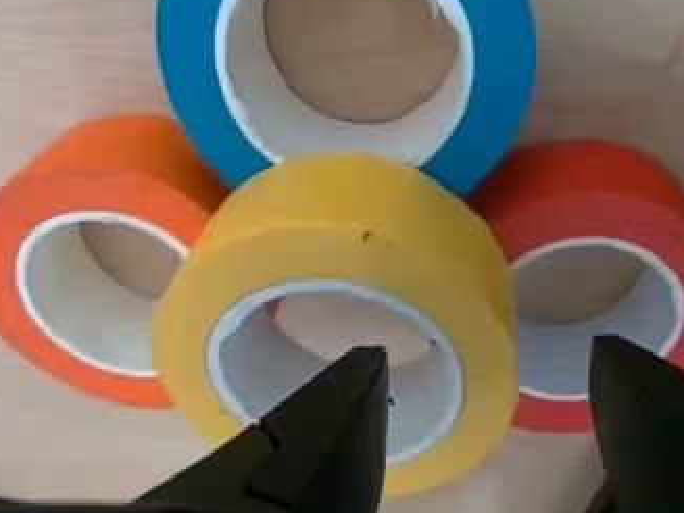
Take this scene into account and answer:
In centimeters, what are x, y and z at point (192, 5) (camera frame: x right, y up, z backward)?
(-2.2, 3.8, -10.6)

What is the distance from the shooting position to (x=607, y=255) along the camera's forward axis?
14.7 cm

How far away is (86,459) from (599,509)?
0.511 ft

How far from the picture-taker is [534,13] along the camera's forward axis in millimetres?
121

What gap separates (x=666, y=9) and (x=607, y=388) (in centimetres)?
7.1

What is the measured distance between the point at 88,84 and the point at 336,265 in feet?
0.248

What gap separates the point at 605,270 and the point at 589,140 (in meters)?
0.033

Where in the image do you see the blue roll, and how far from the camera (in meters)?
(347,13), 0.127 meters

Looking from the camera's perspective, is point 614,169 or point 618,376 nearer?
point 618,376

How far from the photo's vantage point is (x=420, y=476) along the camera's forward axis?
12.1 centimetres

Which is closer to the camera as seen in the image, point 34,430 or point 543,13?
point 543,13

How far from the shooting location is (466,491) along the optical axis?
203mm

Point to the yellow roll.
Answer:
(336, 295)

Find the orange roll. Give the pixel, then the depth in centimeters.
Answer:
(86, 265), 16.5 centimeters

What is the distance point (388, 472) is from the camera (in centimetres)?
12.1

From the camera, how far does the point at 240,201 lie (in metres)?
0.111

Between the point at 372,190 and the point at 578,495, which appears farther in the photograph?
the point at 578,495

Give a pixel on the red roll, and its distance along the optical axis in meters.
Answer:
(607, 276), 0.150 meters

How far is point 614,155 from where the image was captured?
0.126 metres

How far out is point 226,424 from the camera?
12.2cm

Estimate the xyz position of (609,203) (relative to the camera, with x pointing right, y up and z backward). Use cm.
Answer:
(4.8, 0.9, -11.5)
